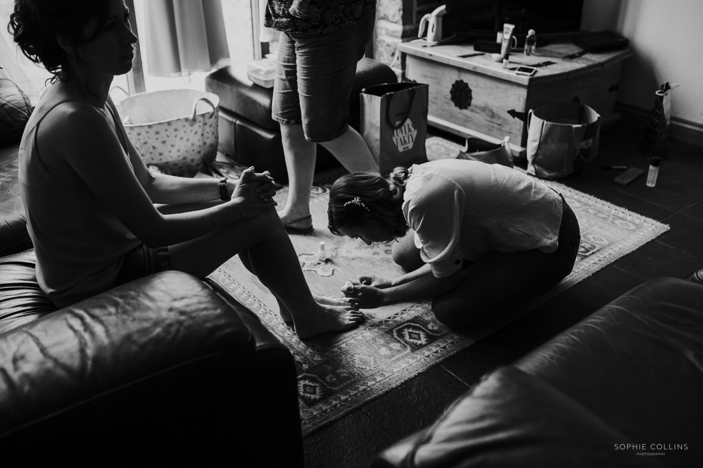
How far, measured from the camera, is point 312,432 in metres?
1.43

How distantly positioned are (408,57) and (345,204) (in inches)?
76.8

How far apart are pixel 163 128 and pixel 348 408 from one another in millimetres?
1575

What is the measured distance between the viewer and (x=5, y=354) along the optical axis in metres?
0.90

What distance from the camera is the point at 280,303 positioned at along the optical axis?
180cm

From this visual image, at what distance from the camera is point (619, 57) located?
10.0ft

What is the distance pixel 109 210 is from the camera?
1.27 meters

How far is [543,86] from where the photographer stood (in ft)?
9.16

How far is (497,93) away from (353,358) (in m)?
1.74

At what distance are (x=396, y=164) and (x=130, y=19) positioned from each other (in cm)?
142

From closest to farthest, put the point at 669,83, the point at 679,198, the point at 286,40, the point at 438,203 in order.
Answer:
1. the point at 438,203
2. the point at 286,40
3. the point at 679,198
4. the point at 669,83

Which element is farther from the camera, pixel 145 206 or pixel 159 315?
pixel 145 206

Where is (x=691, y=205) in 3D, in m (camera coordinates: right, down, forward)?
(1.42, -0.12, 2.50)

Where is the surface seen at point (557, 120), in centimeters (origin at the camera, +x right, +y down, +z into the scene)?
(99, -55, 286)

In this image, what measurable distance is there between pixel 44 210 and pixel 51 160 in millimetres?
115

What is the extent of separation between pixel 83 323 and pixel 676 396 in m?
0.97

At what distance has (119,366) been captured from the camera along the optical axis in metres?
0.88

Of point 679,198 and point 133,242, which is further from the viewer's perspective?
point 679,198

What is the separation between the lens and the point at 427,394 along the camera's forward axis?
154 cm

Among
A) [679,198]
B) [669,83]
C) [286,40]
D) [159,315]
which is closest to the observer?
[159,315]

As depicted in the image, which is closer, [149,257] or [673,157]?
[149,257]

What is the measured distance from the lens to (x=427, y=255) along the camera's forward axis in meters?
1.62

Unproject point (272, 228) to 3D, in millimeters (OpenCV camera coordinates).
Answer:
(-200, -14, 1501)
